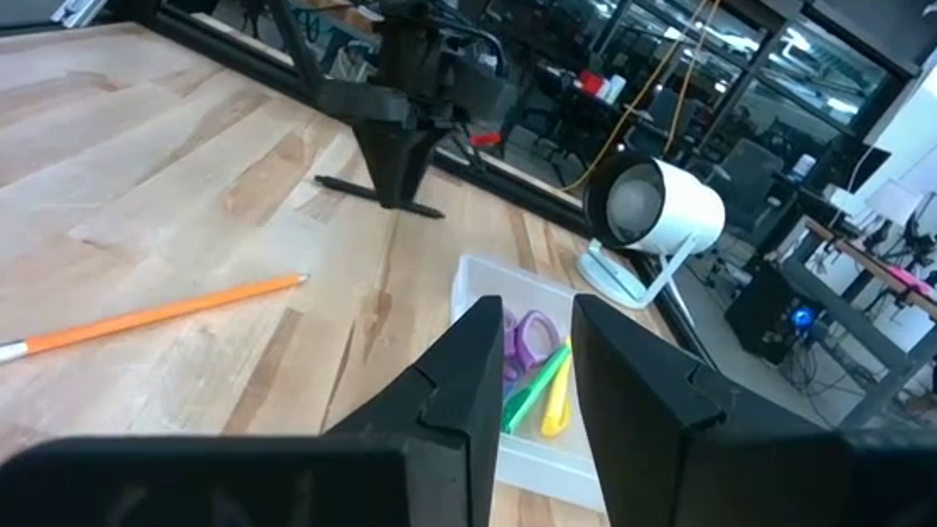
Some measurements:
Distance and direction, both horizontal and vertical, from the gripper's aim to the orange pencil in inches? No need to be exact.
8 left / 3 down

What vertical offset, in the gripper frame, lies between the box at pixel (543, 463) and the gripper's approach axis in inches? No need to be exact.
7 down

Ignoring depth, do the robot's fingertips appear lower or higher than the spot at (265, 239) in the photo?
lower

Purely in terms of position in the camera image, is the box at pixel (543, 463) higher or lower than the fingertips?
lower

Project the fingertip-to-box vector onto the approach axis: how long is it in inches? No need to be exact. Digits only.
6

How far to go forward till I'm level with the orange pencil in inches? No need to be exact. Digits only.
6

